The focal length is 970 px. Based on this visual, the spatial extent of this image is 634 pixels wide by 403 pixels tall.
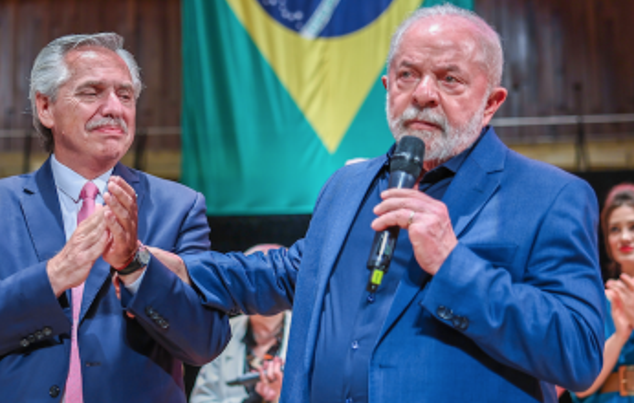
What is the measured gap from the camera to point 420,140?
1859mm

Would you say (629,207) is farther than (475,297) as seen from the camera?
Yes

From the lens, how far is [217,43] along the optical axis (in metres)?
5.42

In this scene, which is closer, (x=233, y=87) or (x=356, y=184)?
(x=356, y=184)

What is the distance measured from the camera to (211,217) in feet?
22.4

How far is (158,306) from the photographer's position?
6.25ft

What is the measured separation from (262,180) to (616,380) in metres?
2.01

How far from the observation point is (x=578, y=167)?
8235 mm

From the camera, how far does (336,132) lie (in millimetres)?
5261

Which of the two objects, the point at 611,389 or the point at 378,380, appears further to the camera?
the point at 611,389

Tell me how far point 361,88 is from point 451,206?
11.6ft

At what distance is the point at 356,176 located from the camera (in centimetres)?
206

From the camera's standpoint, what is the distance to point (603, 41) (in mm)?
9585

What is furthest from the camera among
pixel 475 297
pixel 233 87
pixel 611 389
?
pixel 233 87

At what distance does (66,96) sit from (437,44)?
842mm

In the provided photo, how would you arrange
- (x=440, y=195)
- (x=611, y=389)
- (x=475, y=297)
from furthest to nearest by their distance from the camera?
1. (x=611, y=389)
2. (x=440, y=195)
3. (x=475, y=297)

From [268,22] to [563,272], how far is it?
152 inches

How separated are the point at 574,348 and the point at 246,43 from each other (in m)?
3.96

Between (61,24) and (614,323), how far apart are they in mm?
6610

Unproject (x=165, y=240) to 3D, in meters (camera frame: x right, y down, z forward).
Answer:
(-0.34, 0.09, 2.15)

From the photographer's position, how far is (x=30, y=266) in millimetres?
1959

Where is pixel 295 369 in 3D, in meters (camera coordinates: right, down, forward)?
(-0.04, 0.32, 1.88)

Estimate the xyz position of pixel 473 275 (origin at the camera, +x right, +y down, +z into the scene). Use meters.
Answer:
(0.26, 0.12, 1.66)
